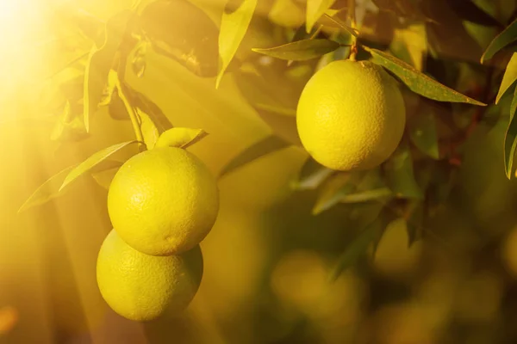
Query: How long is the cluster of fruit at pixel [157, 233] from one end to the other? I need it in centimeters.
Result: About 11.7 centimeters
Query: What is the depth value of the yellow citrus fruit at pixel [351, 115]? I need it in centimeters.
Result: About 68.0 centimeters
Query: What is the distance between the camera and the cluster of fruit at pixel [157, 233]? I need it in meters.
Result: About 0.672 meters
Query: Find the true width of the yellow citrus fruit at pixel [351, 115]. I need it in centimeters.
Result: About 7.1 centimeters
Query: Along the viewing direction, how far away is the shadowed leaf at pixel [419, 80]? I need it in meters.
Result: About 0.671 meters
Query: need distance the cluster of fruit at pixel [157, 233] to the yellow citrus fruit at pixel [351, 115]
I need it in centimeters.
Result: About 14.8 centimeters
